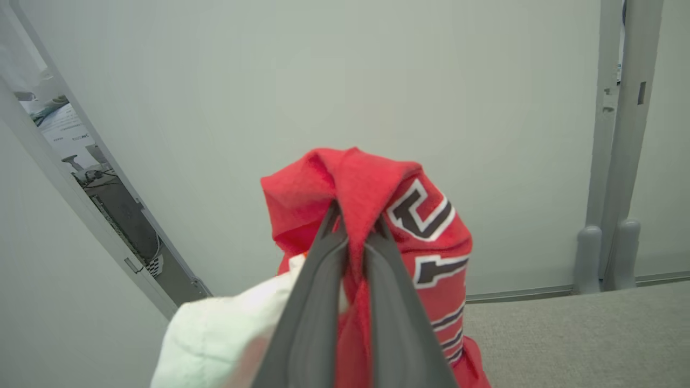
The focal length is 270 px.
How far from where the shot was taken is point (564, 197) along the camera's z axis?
451 millimetres

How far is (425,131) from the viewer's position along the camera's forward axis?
45.0cm

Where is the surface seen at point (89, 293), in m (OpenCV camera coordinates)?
(-0.392, 0.166, 0.388)

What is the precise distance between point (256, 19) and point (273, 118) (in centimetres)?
16.2

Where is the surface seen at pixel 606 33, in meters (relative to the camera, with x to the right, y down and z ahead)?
(0.364, -0.212, 0.340)

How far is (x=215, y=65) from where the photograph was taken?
0.47m

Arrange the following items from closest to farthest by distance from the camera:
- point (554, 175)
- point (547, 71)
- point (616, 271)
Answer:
1. point (547, 71)
2. point (554, 175)
3. point (616, 271)

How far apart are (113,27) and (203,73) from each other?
197mm

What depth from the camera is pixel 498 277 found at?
55.0 centimetres

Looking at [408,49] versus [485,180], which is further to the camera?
[485,180]

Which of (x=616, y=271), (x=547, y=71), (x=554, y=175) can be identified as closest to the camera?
(x=547, y=71)

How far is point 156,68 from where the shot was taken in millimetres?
491

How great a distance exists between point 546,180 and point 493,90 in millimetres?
186

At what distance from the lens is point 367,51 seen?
413 mm

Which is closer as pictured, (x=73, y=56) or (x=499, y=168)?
(x=499, y=168)

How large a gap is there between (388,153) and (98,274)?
51.9cm

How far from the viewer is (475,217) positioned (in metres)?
0.50

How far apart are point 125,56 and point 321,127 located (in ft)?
1.33

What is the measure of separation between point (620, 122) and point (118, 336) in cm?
86.7

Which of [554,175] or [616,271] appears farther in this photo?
[616,271]

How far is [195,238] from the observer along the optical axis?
26.58 inches

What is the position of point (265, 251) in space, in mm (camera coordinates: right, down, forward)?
(-192, 161, 648)

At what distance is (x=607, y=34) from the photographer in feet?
1.12
